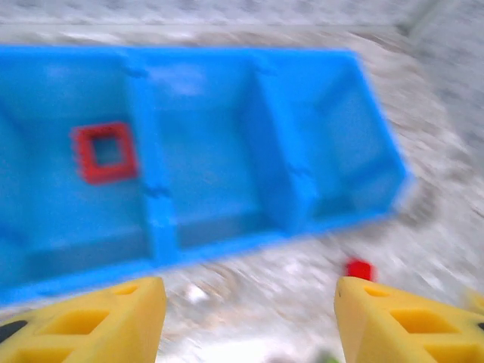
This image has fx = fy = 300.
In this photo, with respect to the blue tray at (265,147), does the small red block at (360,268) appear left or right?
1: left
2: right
2
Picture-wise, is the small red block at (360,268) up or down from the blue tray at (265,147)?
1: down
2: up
1
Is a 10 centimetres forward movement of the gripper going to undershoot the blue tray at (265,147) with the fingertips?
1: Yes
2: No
1
